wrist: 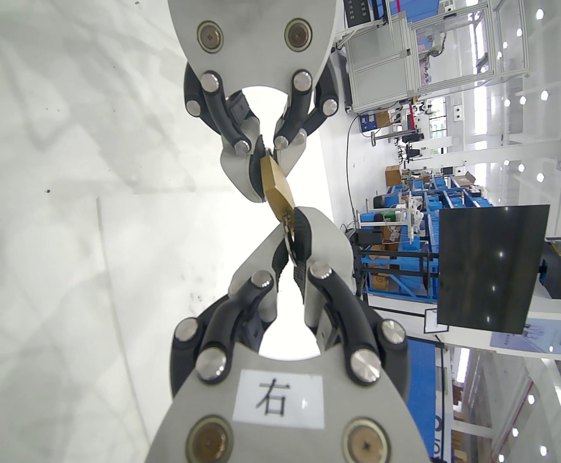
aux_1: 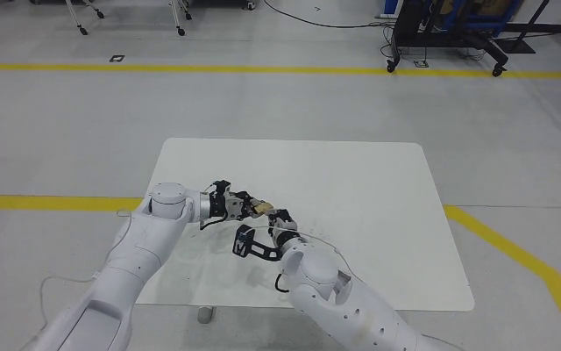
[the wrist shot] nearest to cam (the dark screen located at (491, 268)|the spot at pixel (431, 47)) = dark screen located at (491, 268)
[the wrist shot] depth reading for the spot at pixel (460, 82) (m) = 2.34
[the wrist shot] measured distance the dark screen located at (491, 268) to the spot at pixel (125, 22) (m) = 2.79
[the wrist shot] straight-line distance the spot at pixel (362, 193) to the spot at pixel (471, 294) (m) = 2.09
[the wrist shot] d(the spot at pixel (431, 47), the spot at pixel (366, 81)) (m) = 0.82
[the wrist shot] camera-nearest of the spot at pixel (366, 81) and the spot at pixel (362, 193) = spot at pixel (366, 81)
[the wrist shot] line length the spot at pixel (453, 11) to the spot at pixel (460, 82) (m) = 0.82
